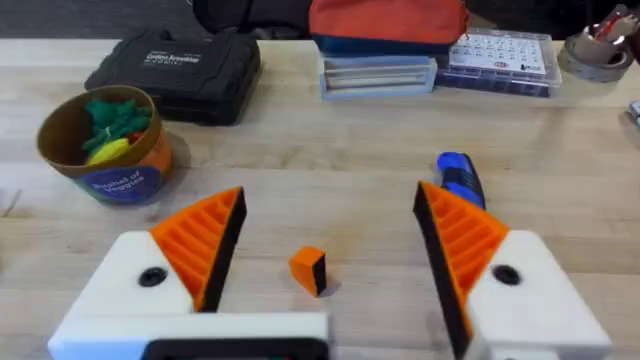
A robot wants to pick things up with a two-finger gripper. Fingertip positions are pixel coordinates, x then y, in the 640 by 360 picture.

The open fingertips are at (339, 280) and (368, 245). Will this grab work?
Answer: No

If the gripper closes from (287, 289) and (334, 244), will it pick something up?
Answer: Yes

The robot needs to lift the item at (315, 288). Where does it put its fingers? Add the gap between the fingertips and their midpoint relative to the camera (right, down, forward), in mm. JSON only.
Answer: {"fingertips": [[295, 283], [325, 247]], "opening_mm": 49, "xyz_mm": [-14, 91, 369]}

